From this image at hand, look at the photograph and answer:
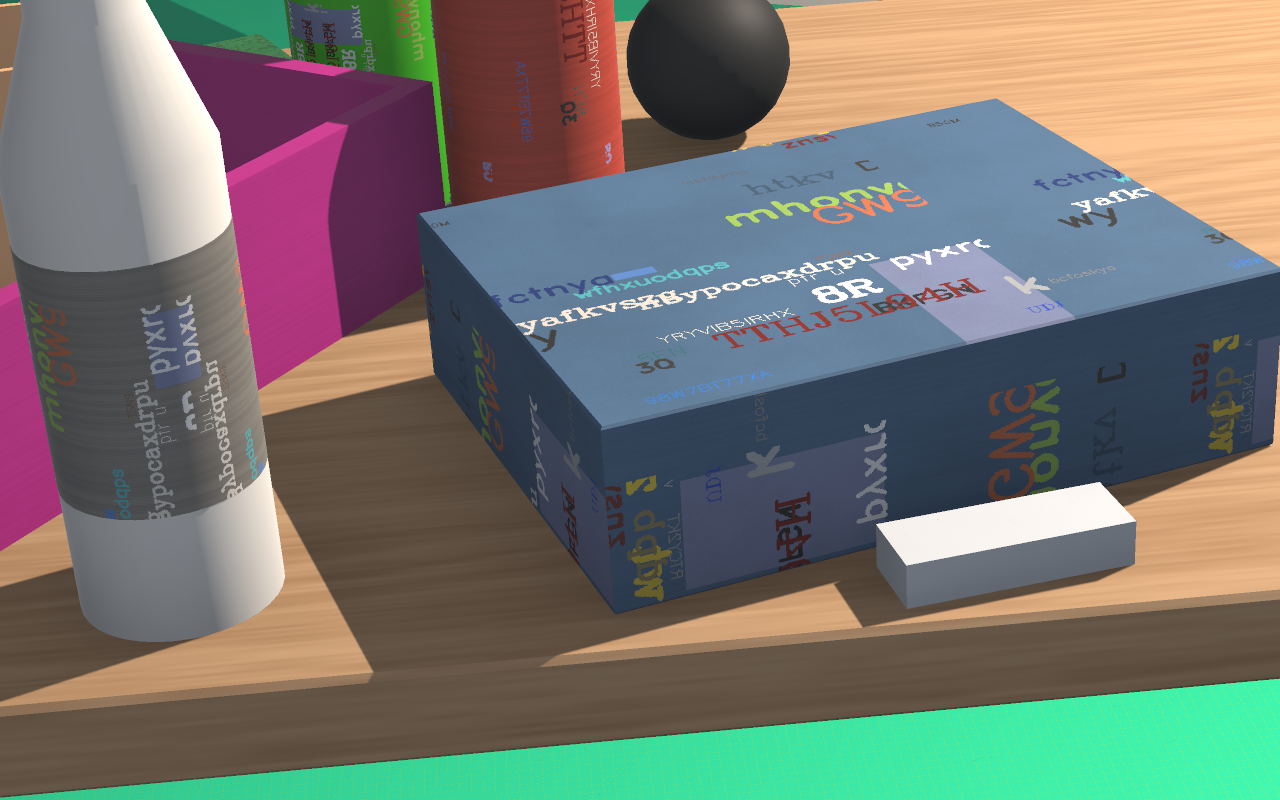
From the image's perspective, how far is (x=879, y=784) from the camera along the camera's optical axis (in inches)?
78.83

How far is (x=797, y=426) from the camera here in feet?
2.196

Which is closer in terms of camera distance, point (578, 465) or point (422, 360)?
point (578, 465)

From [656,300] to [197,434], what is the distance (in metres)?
0.149

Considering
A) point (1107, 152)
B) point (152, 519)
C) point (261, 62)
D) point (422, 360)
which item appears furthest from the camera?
point (1107, 152)

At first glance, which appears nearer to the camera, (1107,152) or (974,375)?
(974,375)

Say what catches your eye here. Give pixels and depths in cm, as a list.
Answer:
- ball (708, 64): 96.5 cm
- box (839, 342): 68.4 cm

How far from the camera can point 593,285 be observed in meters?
0.731

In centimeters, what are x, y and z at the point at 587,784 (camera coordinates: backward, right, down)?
(-202.7, -4.5, 32.9)

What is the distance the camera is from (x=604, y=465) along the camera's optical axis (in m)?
0.651

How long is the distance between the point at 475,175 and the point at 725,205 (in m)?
0.122

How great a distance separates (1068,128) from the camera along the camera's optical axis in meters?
0.995

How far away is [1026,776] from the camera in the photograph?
200.0cm

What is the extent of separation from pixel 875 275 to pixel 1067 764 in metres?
1.364

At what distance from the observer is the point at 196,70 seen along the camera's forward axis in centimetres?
91.7

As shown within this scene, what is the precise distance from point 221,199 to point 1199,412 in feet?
0.986

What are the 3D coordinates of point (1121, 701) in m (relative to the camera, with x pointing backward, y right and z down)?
(-2.089, 0.424, 0.266)

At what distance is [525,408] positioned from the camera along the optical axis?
71.5 centimetres
